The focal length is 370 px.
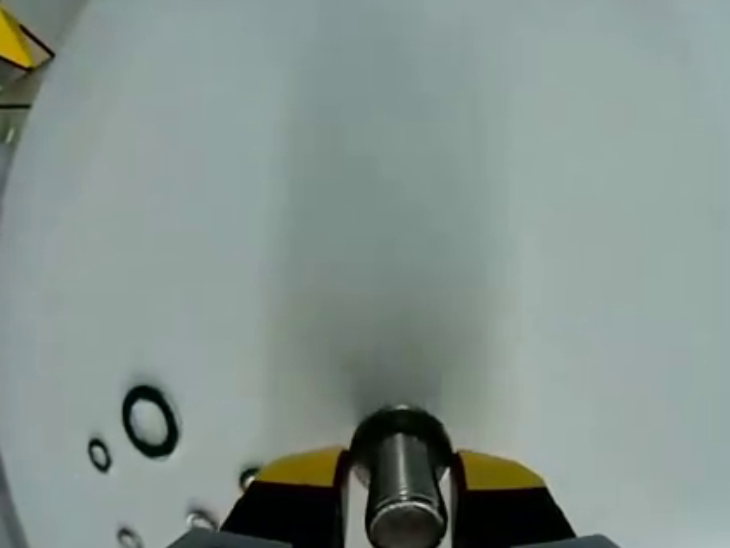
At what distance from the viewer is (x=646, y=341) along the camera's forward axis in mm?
128

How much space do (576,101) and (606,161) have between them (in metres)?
0.035

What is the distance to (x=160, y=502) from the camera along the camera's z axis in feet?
0.433

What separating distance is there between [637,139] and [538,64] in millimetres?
65

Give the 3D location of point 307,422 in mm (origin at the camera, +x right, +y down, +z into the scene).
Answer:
(-23, 58, 134)

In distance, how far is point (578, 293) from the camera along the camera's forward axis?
0.441ft

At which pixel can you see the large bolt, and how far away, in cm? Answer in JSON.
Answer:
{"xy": [407, 510], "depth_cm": 6.7}

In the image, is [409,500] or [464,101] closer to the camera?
[409,500]

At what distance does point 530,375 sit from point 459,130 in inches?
4.25

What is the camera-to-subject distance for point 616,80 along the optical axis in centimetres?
15.0

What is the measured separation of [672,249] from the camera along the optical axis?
5.26 inches

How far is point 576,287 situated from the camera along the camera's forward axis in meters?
0.135

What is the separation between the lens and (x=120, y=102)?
0.170m

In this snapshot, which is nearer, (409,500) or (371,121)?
(409,500)

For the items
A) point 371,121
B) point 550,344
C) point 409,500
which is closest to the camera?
point 409,500

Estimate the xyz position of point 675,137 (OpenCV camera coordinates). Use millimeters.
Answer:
(174, -82, 143)

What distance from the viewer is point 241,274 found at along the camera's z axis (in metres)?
0.146

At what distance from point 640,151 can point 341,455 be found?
0.194m
